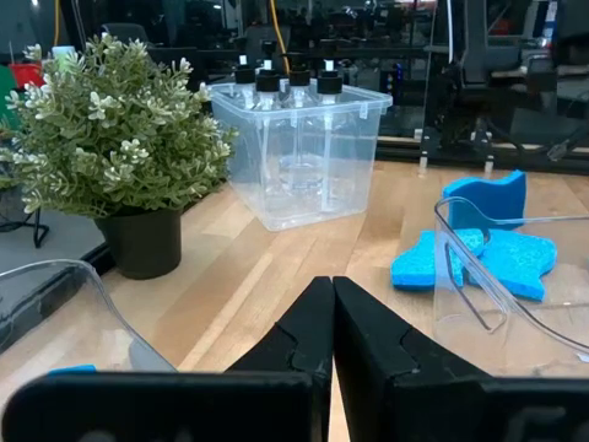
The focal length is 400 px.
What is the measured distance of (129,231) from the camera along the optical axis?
0.363 meters

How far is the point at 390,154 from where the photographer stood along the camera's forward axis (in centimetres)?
74.3

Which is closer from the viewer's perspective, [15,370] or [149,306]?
[15,370]

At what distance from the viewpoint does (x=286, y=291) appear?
381 mm

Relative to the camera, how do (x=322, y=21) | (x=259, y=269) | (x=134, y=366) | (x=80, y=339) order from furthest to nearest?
(x=322, y=21) > (x=259, y=269) > (x=80, y=339) > (x=134, y=366)

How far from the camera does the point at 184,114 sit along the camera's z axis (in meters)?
0.326

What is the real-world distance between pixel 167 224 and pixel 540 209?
48.3 centimetres

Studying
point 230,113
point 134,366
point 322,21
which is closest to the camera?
point 134,366

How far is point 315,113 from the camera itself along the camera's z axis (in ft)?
1.407

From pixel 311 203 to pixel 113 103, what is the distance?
258mm

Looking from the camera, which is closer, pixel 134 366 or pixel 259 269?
pixel 134 366

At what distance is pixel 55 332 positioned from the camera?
1.094 feet

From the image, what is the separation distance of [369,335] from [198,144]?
30.5 cm

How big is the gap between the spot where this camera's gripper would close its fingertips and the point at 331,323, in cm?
3.2

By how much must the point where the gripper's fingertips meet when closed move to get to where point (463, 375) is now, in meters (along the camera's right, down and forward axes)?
(0.014, 0.002, -0.053)

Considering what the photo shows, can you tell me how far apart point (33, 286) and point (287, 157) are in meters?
0.281

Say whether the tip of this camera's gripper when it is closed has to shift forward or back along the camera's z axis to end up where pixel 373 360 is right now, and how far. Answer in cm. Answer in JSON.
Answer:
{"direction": "back", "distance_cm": 4.4}

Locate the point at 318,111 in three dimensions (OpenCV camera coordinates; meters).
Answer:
(0.026, -0.118, 0.428)

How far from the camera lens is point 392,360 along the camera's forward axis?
0.062 m

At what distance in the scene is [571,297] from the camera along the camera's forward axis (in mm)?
355

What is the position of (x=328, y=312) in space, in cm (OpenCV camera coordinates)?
(0.7, 1.9, 8.1)

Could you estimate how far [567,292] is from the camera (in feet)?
1.188

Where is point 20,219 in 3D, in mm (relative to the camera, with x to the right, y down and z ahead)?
(-1809, -12, 2604)

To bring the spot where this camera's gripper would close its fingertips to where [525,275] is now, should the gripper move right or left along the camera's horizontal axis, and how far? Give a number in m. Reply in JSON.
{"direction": "right", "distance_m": 0.199}

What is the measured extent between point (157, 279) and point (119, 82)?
0.627ft

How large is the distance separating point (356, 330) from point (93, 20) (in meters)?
4.607

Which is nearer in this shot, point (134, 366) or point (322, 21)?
point (134, 366)
